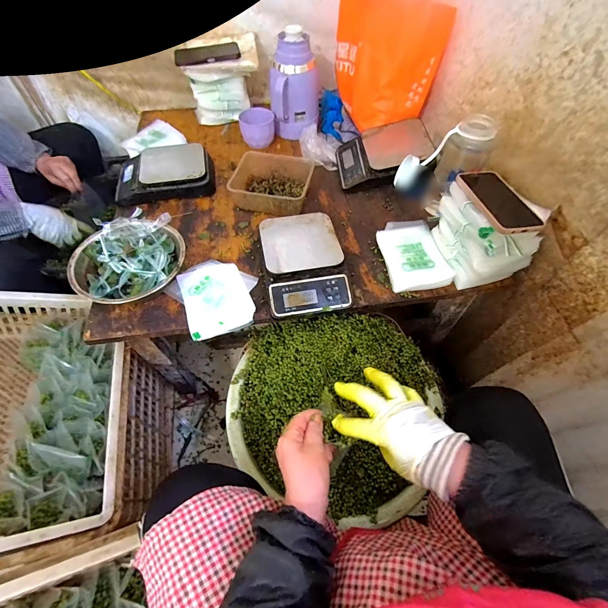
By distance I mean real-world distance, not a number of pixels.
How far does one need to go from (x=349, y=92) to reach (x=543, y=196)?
1.702 ft

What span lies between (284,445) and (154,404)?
1.848ft

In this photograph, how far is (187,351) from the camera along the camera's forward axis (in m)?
0.951

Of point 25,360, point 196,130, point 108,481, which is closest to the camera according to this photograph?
point 108,481

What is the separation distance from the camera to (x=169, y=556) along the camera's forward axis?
0.354 metres

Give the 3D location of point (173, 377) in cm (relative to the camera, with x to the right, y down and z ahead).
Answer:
(-32.3, 18.1, 76.1)

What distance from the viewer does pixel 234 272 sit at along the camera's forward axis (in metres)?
0.588

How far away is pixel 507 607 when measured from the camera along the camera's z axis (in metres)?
0.218

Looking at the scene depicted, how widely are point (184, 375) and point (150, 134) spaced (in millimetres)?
649

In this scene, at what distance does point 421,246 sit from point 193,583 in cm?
62.3

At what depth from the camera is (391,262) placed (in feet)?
1.975

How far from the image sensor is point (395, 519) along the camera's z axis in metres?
0.468

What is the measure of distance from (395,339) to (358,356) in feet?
0.277

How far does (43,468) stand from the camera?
53.1 centimetres

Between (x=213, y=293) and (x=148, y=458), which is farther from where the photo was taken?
(x=148, y=458)

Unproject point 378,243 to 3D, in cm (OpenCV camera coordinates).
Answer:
(15.4, -12.3, 63.1)

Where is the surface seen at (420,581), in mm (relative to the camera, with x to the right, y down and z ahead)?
(118, 281, 312)

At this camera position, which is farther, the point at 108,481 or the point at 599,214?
the point at 108,481

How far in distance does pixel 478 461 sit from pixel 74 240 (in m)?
0.952

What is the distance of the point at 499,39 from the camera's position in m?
0.563

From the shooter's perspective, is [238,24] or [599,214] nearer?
[599,214]

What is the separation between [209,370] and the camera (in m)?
0.931

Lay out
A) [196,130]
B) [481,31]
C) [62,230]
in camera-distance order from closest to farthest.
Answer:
[481,31] < [62,230] < [196,130]
